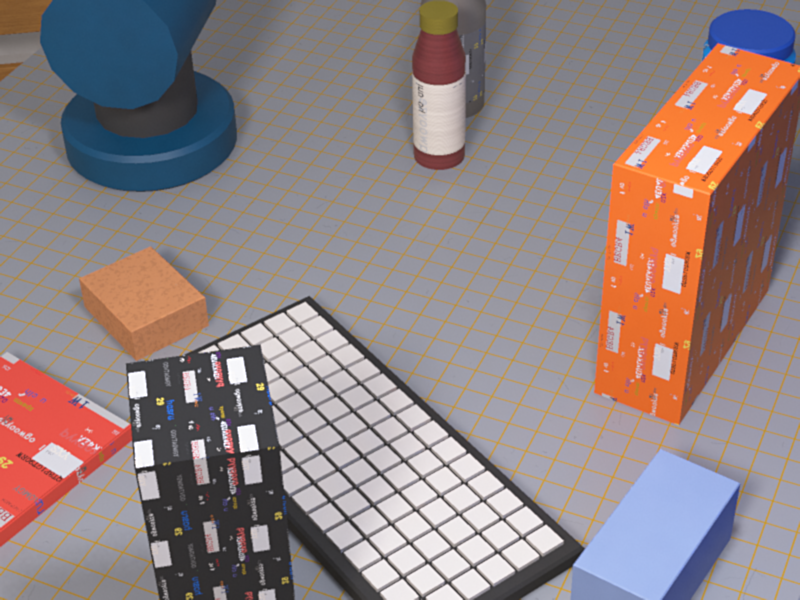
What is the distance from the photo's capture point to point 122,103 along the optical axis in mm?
1197

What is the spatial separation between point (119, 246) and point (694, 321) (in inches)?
18.14

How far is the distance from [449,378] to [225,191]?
28.4 cm

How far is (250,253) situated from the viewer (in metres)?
1.177

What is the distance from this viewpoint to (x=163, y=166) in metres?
1.224

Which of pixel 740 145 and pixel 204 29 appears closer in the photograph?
pixel 740 145

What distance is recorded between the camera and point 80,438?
3.314ft

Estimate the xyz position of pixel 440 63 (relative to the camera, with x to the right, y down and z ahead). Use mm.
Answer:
(31, -183, 1193)

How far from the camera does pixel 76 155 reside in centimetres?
124.2

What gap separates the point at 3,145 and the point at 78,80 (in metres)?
0.141

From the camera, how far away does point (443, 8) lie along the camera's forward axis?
118.6 cm

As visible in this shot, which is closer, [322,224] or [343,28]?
[322,224]

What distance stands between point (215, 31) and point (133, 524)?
0.608 meters

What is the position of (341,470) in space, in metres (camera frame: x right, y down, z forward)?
(-0.037, 0.109, 0.981)

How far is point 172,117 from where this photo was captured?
1.237m

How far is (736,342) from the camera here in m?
1.088

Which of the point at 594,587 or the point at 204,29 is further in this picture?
the point at 204,29
